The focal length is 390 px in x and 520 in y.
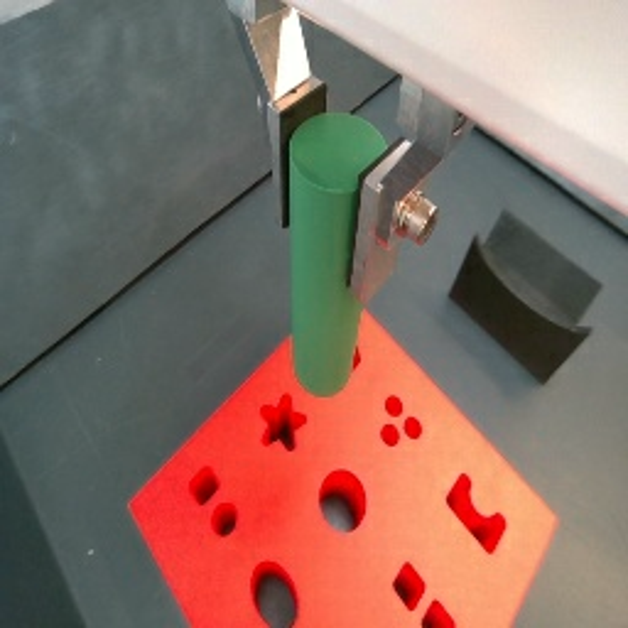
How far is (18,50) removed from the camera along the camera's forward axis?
353 mm

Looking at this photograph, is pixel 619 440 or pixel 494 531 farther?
pixel 619 440

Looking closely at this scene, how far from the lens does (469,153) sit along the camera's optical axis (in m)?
0.55

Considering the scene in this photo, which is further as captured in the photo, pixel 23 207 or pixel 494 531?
pixel 23 207

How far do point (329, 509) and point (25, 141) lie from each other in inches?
14.88

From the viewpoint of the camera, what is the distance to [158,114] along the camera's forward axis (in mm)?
421

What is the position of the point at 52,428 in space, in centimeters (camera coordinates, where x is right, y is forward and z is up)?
(-23.4, 35.0, -7.7)

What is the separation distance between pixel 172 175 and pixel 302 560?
13.13 inches

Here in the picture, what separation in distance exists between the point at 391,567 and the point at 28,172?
1.349ft

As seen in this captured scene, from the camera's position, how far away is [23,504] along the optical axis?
313mm

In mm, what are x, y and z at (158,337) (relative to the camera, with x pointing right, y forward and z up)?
(-154, 397, -16)

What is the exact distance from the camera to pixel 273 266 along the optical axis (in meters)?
0.44

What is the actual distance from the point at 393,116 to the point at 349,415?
0.40m

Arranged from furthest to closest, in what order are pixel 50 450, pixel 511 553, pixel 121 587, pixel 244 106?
pixel 244 106, pixel 50 450, pixel 121 587, pixel 511 553

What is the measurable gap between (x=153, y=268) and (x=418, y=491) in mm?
328

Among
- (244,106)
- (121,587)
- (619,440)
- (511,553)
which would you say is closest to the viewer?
(511,553)

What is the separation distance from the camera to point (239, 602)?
255mm

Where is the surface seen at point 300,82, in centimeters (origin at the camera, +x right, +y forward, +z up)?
(-0.2, 12.9, 5.9)

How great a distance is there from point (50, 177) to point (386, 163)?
0.38 metres

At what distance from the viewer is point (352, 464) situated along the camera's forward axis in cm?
29.9

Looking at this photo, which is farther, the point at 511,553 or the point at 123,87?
the point at 123,87

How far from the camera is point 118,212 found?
0.41m

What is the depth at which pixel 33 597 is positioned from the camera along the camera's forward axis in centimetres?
26.5
